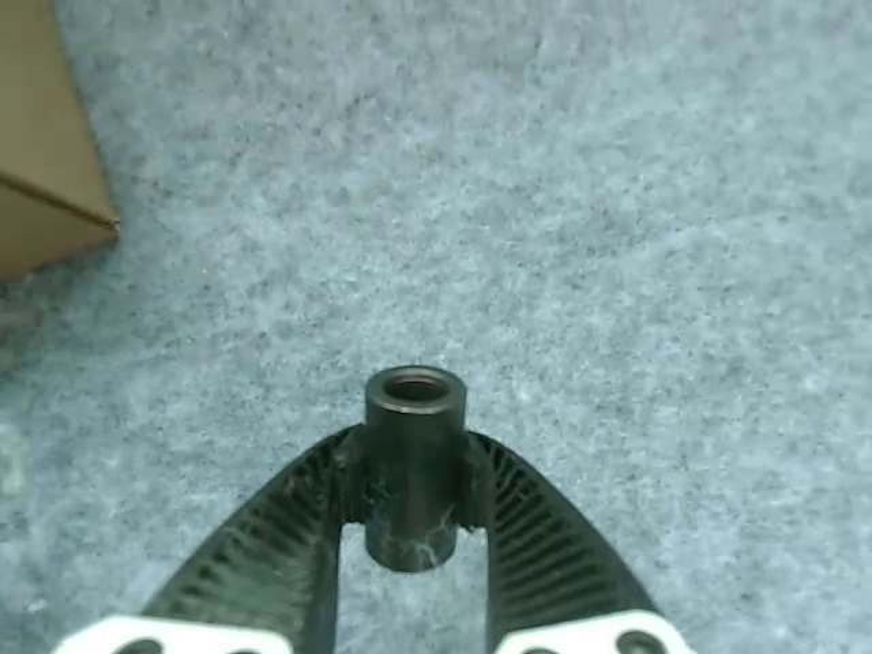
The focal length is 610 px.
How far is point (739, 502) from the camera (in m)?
0.155
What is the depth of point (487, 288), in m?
0.166
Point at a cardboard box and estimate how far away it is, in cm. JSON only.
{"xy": [56, 207], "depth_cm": 15.2}
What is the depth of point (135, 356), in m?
0.174
